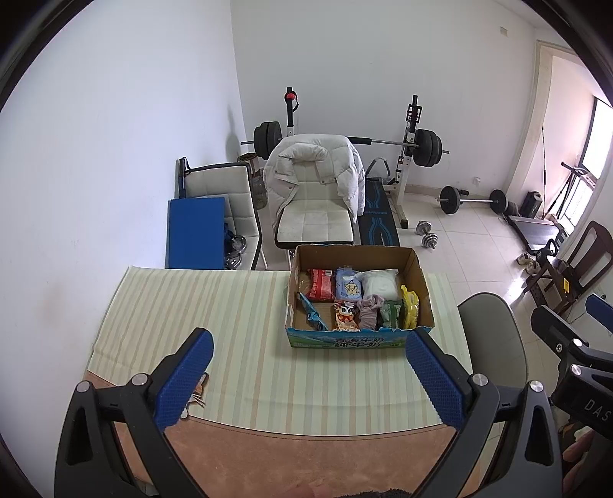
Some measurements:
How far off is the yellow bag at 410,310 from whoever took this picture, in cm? The camera is separated from the yellow bag at 410,310 by 53.2 cm.
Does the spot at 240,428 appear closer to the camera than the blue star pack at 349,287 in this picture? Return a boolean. True
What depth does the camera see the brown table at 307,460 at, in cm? The camera sees the brown table at 307,460 at a depth of 36.8 cm.
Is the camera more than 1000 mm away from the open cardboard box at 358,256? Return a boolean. False
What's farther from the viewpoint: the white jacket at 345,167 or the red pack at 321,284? Checking the white jacket at 345,167 against the red pack at 321,284, the farther from the camera turns out to be the white jacket.
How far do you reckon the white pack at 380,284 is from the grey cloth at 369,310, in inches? Going straight from the white pack at 380,284 to the grey cloth at 369,310 covers 3.7 in.
